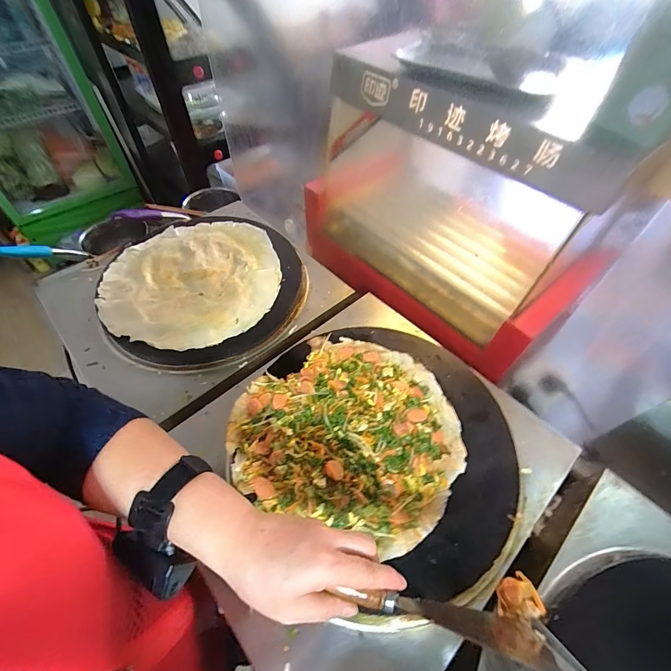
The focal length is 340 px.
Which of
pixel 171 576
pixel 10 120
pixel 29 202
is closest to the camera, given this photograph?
pixel 171 576

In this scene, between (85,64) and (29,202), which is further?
(29,202)

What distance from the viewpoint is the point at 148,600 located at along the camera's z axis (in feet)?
1.03

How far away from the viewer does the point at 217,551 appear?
0.27m

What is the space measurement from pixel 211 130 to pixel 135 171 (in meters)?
0.59

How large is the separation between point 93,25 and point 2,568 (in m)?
1.76

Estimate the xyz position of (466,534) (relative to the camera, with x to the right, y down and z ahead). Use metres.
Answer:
(0.162, 0.246, 0.421)

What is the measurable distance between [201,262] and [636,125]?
689 mm

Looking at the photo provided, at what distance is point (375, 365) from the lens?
1.803 ft

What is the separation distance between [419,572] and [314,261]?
1.968 feet

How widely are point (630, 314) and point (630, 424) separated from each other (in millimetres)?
418

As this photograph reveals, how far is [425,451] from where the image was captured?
0.47m

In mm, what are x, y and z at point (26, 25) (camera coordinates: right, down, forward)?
(-1062, -1066, 1170)

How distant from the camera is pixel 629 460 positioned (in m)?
0.52

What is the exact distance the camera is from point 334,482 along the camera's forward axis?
0.44 m

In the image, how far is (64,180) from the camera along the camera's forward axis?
162.4cm

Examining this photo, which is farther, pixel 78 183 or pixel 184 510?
pixel 78 183

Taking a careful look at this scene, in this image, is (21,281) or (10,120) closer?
(10,120)

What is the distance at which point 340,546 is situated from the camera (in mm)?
277

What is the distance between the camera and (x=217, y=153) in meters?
1.34

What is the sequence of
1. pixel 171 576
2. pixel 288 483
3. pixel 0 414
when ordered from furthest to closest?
1. pixel 288 483
2. pixel 171 576
3. pixel 0 414

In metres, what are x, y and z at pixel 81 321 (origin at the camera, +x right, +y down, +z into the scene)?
(-0.489, -0.028, 0.654)

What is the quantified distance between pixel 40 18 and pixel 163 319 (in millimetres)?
1382
